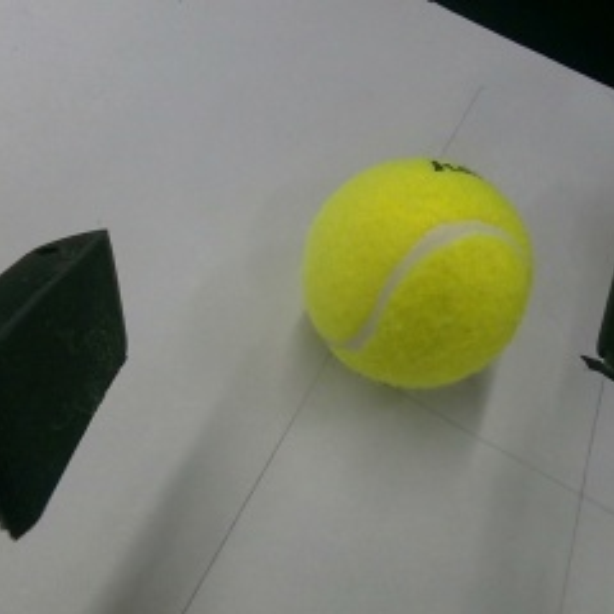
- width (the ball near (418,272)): 6.1 cm
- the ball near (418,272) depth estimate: 13.4 cm
